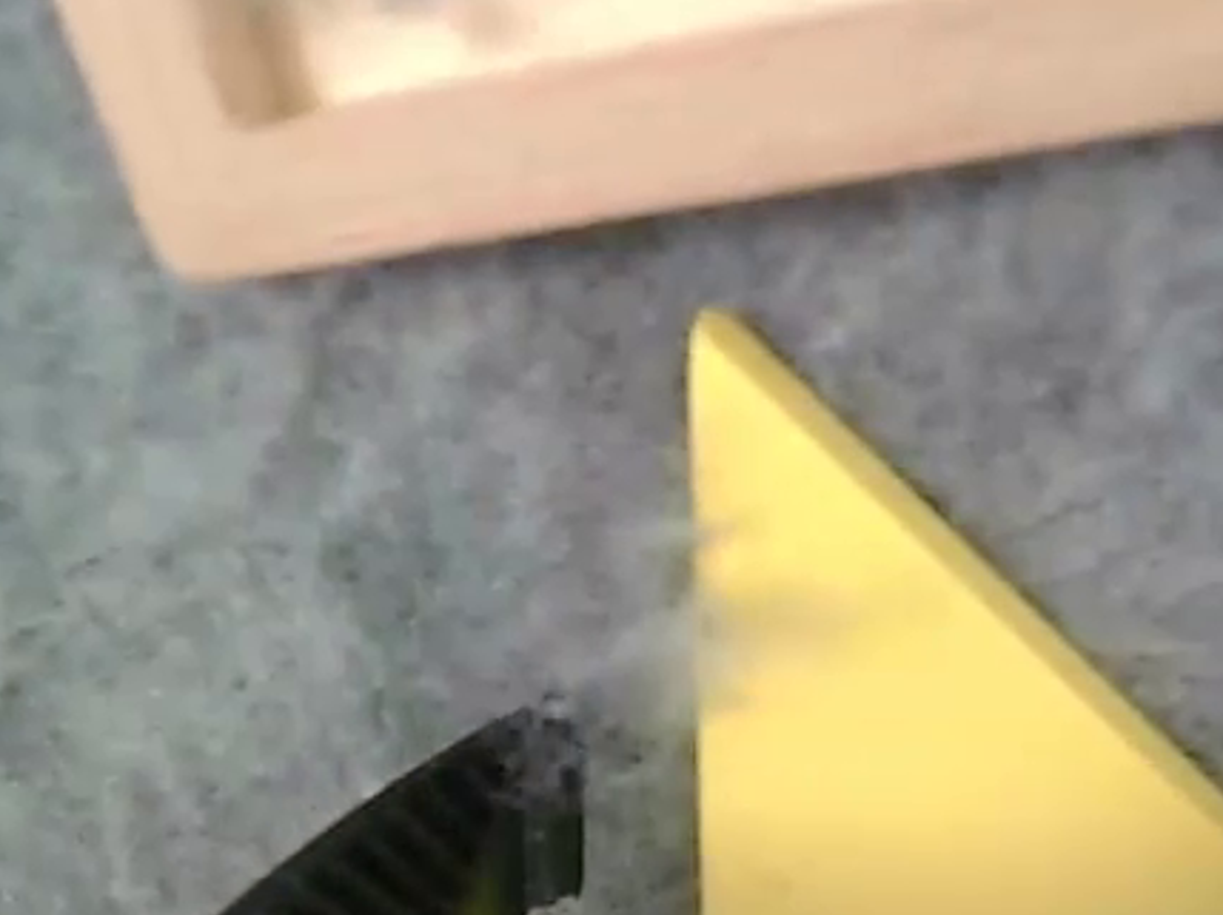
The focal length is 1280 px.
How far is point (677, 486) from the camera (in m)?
0.11
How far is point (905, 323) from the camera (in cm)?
9.7
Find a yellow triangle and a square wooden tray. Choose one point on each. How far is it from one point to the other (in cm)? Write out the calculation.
Yellow triangle: at (967, 865), depth: about 11.2 cm
Square wooden tray: at (739, 24), depth: about 8.7 cm
Gap across the image: about 6.7 cm
Depth gap = 11.2 - 8.7 = 2.5 cm
Straight-line distance = sqrt(gap across the image^2 + depth gap^2) = sqrt(6.7^2 + 2.5^2) = 7.2 cm
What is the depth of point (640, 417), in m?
0.10
